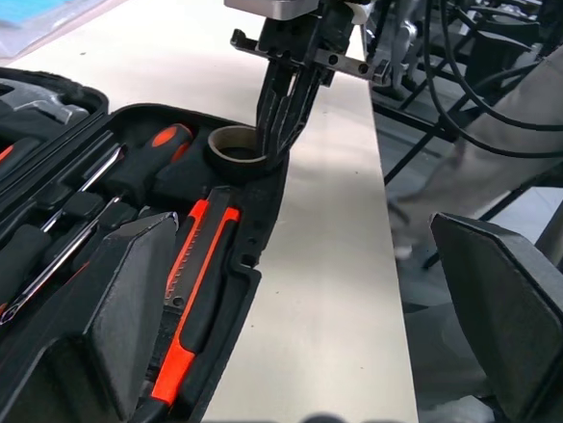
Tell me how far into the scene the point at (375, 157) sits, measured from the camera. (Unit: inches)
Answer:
~14.0 in
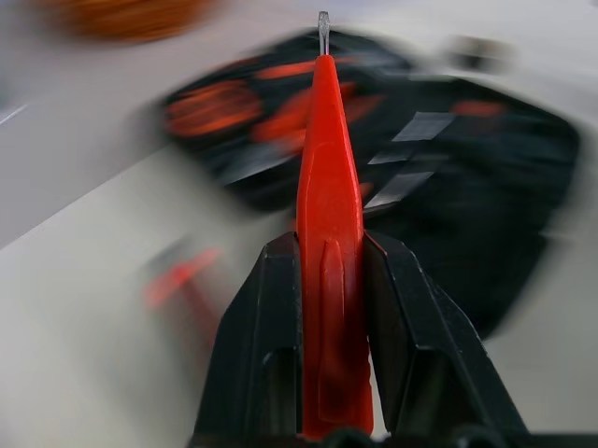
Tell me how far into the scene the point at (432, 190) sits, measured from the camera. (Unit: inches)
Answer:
~9.9 in
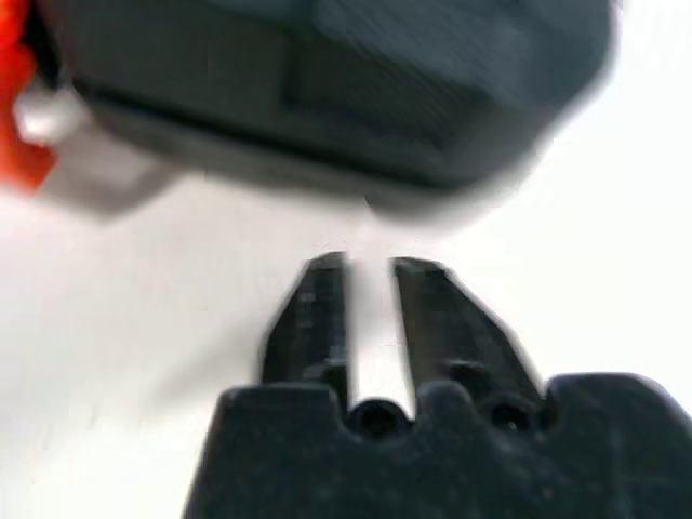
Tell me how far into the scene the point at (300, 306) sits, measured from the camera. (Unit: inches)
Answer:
~3.3 in
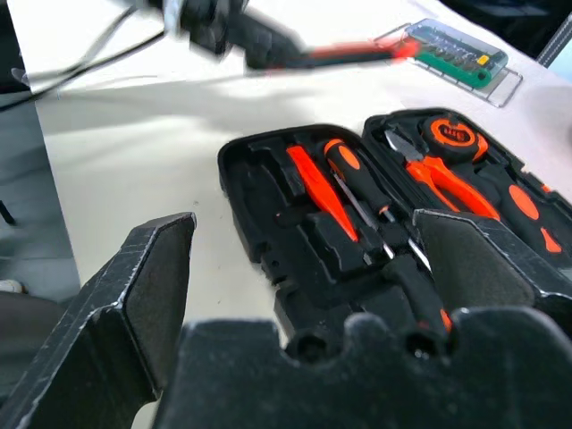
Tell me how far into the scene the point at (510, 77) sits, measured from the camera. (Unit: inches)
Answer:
~22.9 in
